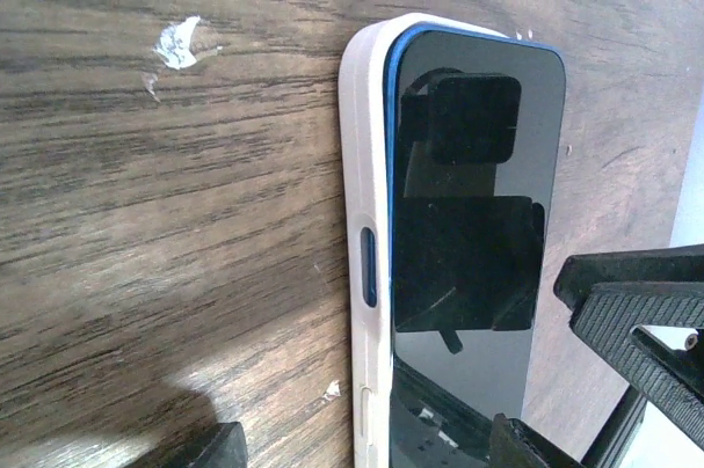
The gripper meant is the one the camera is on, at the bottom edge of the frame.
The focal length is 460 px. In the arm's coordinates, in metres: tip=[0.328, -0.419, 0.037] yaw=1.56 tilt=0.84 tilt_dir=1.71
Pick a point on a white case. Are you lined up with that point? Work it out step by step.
White case: at (364, 57)
Spot straight below the gripper: (292, 403)
Offset right in the image ~ 0.016 m
Offset up in the image ~ 0.077 m
Image right, in the arm's axes = (cos(yaw), sin(yaw)) = (cos(1.56), sin(1.56)) = (0.011, 1.000)
Image up, in the arm's axes = (-sin(yaw), cos(yaw)) = (-1.000, 0.011)
Move = offset right * image right + offset up * image up = 0.016 * (0.011, 1.000) + 0.077 * (-1.000, 0.011) = (-0.077, 0.017) m
Goal = tip + move = (0.328, -0.419) + (-0.077, 0.017) = (0.251, -0.402) m
Distance to move = sqrt((-0.077)**2 + 0.017**2) = 0.079 m
Lined up (within 0.02 m)? 0.079 >= 0.02, so no
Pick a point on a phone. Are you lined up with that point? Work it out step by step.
Phone: at (451, 107)
Spot straight below the gripper: (292, 403)
Offset right in the image ~ 0.039 m
Offset up in the image ~ 0.067 m
Image right, in the arm's axes = (cos(yaw), sin(yaw)) = (cos(1.56), sin(1.56)) = (0.011, 1.000)
Image up, in the arm's axes = (-sin(yaw), cos(yaw)) = (-1.000, 0.011)
Move = offset right * image right + offset up * image up = 0.039 * (0.011, 1.000) + 0.067 * (-1.000, 0.011) = (-0.067, 0.040) m
Goal = tip + move = (0.328, -0.419) + (-0.067, 0.040) = (0.261, -0.379) m
Distance to move = sqrt((-0.067)**2 + 0.040**2) = 0.078 m
Lined up (within 0.02 m)? 0.078 >= 0.02, so no
